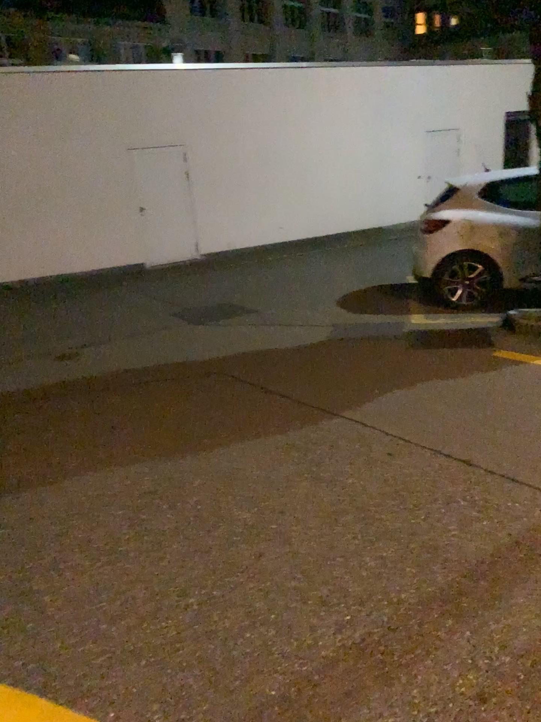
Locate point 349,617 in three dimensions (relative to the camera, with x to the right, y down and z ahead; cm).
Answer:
(28, 93, 211)

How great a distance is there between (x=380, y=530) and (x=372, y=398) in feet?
5.02

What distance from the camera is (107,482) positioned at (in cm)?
324

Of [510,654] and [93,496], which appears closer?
[510,654]

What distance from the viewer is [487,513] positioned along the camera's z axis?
2.62 m

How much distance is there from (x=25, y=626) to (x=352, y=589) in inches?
48.7

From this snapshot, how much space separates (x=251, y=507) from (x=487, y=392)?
1.92 m

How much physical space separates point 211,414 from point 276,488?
112cm

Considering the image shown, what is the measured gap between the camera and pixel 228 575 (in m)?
2.40

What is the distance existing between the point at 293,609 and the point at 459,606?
590 millimetres

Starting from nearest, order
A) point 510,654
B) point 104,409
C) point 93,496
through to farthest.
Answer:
point 510,654, point 93,496, point 104,409

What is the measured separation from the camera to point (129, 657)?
2.05m

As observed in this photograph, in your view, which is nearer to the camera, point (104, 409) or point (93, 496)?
point (93, 496)

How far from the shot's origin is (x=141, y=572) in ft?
8.09

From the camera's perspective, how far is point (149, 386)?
15.3 feet

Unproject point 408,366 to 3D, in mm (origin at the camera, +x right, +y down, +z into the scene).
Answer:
(1058, 103, 4535)

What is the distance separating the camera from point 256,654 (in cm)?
200

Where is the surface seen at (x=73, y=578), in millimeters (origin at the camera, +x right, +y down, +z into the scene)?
(-814, 934, 2479)

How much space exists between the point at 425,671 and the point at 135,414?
2.74m

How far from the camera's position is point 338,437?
3506 mm

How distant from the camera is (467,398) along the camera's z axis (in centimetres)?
387

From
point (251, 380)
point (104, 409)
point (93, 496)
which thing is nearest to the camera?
point (93, 496)

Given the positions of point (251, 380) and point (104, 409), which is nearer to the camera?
point (104, 409)
